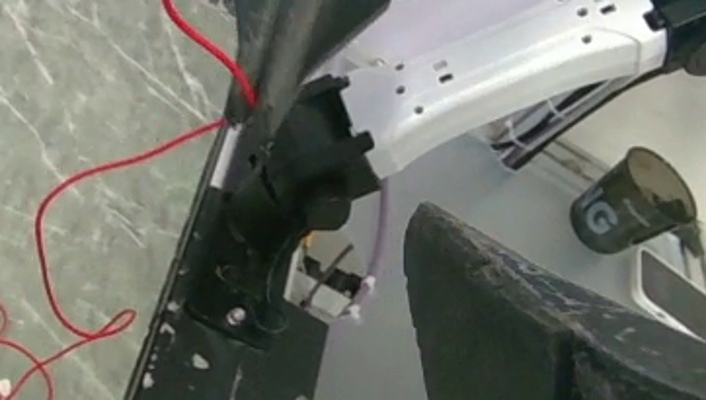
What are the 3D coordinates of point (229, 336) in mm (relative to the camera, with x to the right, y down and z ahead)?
(-90, 96, 602)

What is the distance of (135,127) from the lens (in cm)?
65.1

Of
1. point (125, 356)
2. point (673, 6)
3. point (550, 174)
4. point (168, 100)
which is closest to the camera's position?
point (673, 6)

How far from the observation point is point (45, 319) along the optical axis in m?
0.53

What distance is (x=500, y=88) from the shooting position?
0.54m

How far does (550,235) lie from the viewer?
2.922ft

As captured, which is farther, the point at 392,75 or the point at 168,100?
the point at 168,100

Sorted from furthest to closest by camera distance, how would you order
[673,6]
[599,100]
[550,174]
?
[550,174] → [599,100] → [673,6]

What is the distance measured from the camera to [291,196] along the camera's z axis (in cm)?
56.9

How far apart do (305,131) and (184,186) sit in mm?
140

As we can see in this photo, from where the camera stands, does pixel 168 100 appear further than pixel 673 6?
Yes

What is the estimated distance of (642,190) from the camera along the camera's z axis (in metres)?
0.85

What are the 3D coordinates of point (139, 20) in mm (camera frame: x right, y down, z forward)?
(-188, -158, 714)

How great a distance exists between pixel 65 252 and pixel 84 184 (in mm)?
61

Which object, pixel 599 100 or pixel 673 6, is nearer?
pixel 673 6

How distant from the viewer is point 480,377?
11.4 cm

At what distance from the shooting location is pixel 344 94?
0.56 m

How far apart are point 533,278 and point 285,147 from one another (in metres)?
0.46

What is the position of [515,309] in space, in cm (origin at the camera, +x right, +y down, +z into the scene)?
(1.8, 1.2, 10.2)

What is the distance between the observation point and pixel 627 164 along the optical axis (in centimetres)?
86.7

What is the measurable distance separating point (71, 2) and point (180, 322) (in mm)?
293

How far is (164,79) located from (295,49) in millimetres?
511

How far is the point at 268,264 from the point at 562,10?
26.9 centimetres
